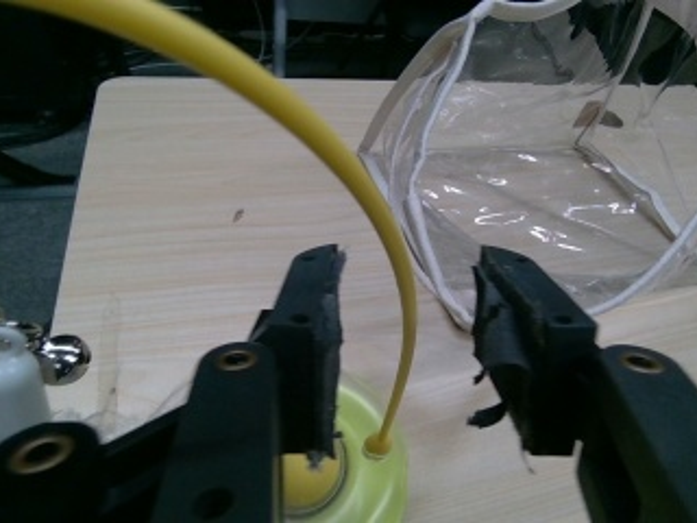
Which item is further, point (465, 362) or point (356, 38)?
point (356, 38)

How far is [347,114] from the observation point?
486mm

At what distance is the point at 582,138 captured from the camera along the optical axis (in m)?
0.478

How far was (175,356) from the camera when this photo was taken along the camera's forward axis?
0.889 ft

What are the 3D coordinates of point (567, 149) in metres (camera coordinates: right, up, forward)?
(0.227, 0.116, 0.479)

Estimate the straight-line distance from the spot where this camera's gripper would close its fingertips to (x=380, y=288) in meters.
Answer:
0.212

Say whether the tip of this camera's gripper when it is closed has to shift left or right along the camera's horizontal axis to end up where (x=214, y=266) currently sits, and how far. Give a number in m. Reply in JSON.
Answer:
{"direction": "left", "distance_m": 0.104}

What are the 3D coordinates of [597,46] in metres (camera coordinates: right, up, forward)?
(0.213, 0.184, 0.393)

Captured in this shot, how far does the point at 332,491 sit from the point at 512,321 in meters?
0.120

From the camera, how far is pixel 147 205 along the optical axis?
0.354 meters

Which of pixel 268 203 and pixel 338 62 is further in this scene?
pixel 338 62

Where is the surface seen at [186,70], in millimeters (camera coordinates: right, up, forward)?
(-626, 737, 1849)

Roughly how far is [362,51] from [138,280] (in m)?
2.089

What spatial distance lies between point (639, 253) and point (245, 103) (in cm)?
38.6

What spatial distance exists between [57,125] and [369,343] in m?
1.550

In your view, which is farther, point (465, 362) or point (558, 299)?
point (465, 362)

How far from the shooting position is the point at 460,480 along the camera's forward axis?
0.785ft

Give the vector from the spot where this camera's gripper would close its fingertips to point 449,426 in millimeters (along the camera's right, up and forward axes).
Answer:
(42, -84, 146)

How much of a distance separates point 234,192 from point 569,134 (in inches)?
13.35

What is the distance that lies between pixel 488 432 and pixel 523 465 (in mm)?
24

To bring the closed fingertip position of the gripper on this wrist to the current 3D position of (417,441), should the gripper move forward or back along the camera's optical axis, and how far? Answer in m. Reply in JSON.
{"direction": "forward", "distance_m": 0.138}

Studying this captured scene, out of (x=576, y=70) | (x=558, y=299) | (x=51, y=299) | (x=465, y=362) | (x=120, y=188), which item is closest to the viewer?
(x=558, y=299)

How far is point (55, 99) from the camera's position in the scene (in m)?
1.415

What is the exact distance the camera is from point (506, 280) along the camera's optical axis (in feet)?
0.300

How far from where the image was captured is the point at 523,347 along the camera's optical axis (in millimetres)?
81

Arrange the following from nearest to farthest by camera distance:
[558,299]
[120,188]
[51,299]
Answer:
[558,299], [120,188], [51,299]

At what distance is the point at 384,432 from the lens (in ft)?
0.587
